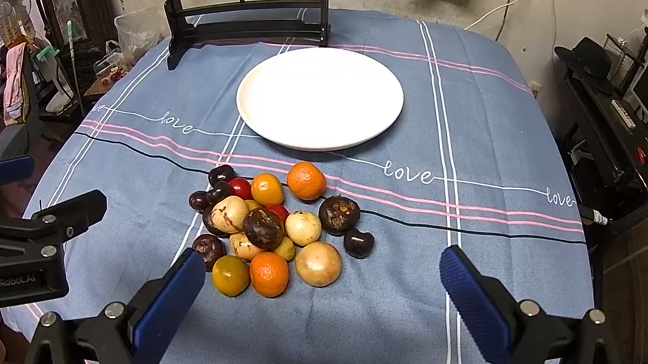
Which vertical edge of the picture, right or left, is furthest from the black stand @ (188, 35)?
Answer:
Right
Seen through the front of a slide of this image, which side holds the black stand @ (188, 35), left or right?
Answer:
Left
